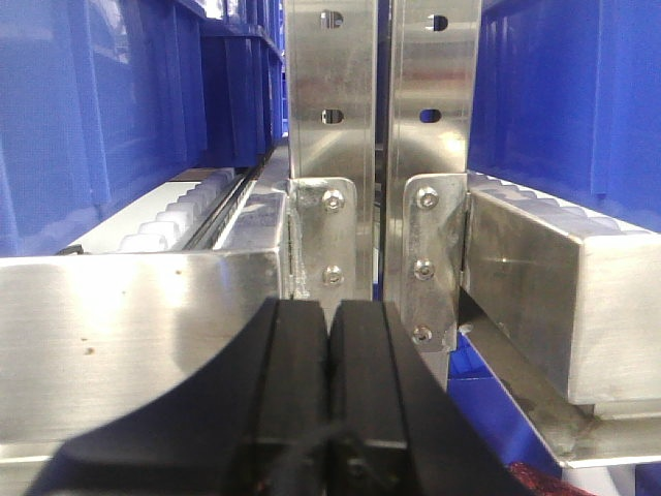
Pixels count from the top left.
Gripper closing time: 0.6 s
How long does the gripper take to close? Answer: The gripper takes 0.6 s to close.
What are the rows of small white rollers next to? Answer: Metal rails
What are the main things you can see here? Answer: Blue bins, metal rack, rollers, black gripper fingers
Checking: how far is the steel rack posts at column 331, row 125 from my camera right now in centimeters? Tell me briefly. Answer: Maybe 27.8cm.
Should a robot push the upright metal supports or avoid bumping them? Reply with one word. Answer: Avoid
